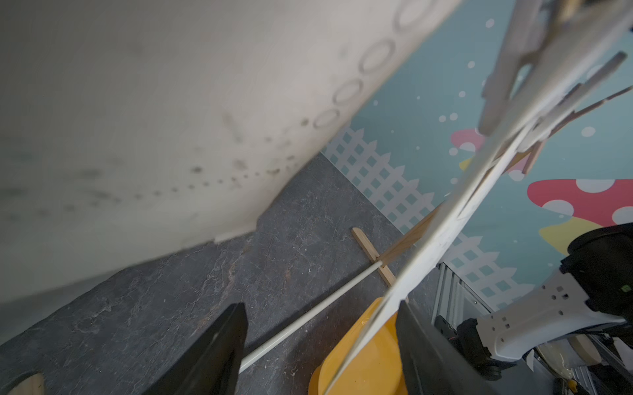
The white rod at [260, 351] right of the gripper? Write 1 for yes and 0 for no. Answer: 0
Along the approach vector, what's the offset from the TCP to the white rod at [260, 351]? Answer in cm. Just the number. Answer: 13.8
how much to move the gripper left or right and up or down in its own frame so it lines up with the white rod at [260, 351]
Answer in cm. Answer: left: 9.2; down: 27.4
